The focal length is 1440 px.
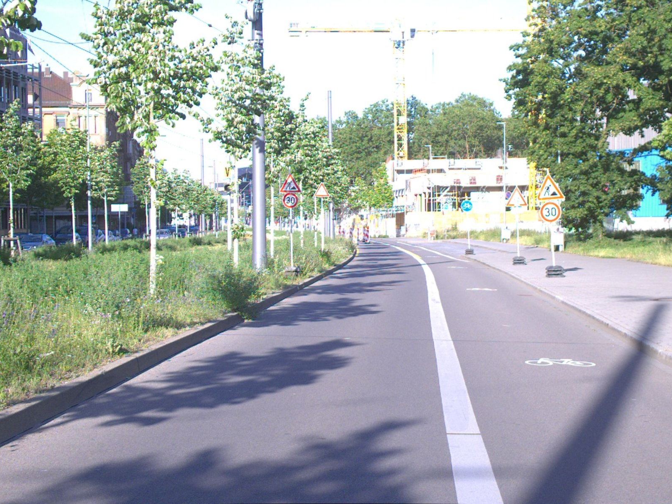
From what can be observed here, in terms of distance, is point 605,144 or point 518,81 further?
point 518,81

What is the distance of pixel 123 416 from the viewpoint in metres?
11.4

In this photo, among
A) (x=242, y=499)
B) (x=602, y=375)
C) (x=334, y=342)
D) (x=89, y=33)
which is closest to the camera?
(x=242, y=499)

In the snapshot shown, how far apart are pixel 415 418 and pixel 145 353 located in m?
4.31

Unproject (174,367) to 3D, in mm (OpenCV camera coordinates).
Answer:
(-1687, 1198, 15038)

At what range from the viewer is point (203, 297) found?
21.7 m

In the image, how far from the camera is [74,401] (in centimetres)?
1156

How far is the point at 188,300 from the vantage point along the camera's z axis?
825 inches

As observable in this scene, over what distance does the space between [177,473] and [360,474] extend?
1132 millimetres

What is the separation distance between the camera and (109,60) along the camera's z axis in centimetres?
2278

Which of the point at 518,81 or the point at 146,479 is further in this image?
the point at 518,81

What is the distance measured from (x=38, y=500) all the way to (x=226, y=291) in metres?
14.3

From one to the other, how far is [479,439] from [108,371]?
4288 millimetres

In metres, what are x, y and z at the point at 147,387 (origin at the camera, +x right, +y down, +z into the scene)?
(-1.77, 1.26, 13.48)

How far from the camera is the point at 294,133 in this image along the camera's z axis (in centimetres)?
4276

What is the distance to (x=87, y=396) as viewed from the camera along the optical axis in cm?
1208

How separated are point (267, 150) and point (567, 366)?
22.4 metres

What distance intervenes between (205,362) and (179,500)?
301 inches

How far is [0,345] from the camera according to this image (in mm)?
12469

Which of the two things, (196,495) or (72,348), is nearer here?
(196,495)

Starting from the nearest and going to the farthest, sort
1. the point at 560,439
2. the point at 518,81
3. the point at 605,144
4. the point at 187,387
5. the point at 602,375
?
the point at 560,439, the point at 187,387, the point at 602,375, the point at 605,144, the point at 518,81

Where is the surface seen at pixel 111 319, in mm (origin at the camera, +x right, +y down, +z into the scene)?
(-2374, 709, 15252)

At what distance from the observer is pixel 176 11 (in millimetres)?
22619
